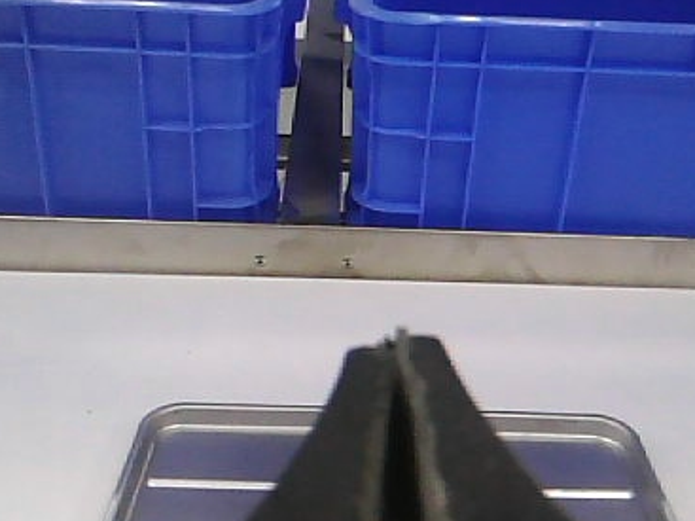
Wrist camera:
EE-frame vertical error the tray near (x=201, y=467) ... 210 mm down
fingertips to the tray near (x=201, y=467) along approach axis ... 250 mm
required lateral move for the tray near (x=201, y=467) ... Left
